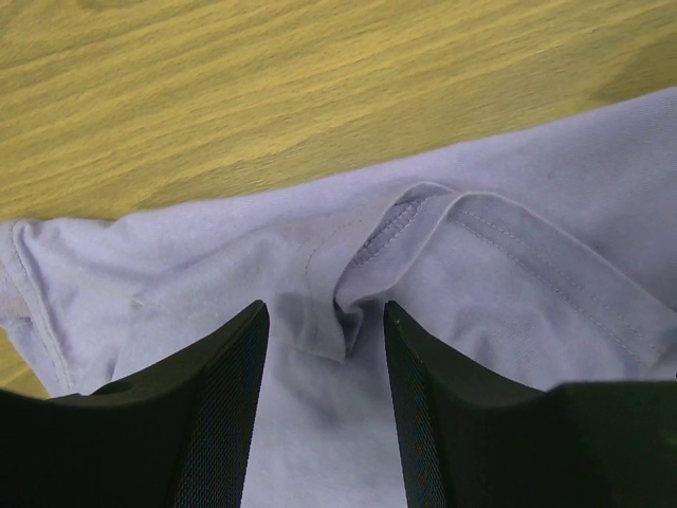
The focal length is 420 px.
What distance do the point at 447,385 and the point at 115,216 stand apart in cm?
17.2

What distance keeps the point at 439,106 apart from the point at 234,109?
84 mm

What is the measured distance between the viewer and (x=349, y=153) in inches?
6.47

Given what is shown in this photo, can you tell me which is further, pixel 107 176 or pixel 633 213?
pixel 107 176

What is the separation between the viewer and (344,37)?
0.530 feet

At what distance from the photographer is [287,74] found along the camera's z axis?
16.7 cm

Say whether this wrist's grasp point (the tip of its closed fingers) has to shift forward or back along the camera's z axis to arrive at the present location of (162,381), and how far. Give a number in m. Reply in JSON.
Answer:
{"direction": "back", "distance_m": 0.072}

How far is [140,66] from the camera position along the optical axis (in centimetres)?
18.0

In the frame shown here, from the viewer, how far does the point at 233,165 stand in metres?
0.175

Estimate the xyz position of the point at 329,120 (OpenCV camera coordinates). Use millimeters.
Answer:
(-5, -56, 165)

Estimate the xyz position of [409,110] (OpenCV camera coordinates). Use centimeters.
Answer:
(2.6, -5.7, 15.8)

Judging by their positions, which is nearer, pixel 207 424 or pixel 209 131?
pixel 207 424

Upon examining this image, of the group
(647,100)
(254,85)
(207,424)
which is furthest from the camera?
(254,85)

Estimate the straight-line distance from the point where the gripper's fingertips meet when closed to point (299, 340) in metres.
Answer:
0.021

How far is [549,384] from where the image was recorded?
14.8 cm

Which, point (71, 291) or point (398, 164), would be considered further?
point (71, 291)

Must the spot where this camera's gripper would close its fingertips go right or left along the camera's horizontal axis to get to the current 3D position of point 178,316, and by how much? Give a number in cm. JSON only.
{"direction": "left", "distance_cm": 6.1}

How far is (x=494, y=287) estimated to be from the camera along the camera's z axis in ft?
0.502

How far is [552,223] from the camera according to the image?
0.450ft

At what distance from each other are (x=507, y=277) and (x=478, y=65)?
0.079 m

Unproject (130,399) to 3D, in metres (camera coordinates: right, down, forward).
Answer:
(-0.032, 0.021, 0.063)

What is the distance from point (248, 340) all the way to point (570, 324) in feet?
0.371

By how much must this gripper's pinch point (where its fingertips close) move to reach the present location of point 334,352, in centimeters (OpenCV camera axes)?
(0.3, 1.9, 0.8)

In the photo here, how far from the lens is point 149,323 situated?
17.4cm

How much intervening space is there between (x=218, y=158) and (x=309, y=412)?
11.3 centimetres

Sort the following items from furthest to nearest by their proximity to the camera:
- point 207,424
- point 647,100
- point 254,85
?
point 254,85, point 647,100, point 207,424

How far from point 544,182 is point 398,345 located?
0.082 meters
